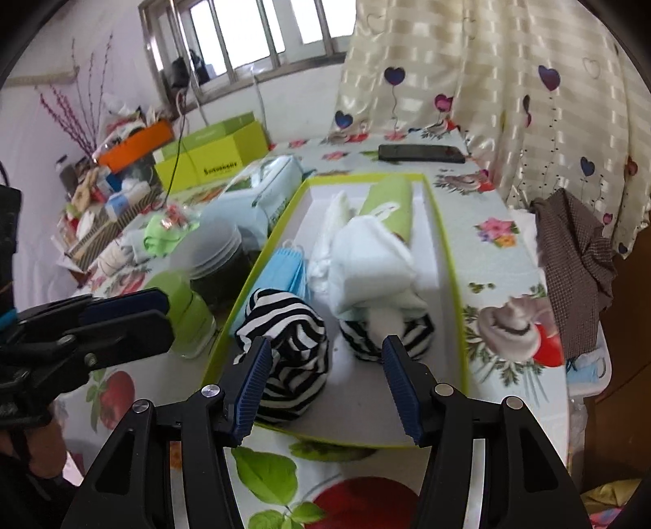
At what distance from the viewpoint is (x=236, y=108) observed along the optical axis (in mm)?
553

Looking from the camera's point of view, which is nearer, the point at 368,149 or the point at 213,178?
the point at 368,149

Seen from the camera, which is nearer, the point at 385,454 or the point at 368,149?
the point at 385,454

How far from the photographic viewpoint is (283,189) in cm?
27.0

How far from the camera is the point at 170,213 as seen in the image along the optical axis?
0.329m

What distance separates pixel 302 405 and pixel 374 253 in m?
0.098

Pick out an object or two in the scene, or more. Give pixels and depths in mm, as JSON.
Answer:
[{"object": "lime-rimmed shallow cardboard tray", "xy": [448, 260], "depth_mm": 173}, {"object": "black-and-white striped rolled cloth", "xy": [285, 350], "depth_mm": 126}]

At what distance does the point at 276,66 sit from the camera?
0.455 m

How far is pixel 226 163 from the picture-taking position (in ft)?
1.584

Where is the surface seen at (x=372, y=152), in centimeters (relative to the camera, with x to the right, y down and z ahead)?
(9.6, -24.8, 45.0)

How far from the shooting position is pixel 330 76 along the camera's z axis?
0.447 m

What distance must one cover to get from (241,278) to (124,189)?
0.663 meters

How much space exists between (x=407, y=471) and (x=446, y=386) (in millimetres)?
80

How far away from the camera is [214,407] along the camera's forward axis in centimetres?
6.8

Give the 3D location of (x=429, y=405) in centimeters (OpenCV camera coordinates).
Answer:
(3.4, 4.2, 6.9)

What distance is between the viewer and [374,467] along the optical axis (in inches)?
4.42

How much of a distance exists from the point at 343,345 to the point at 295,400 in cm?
5.7
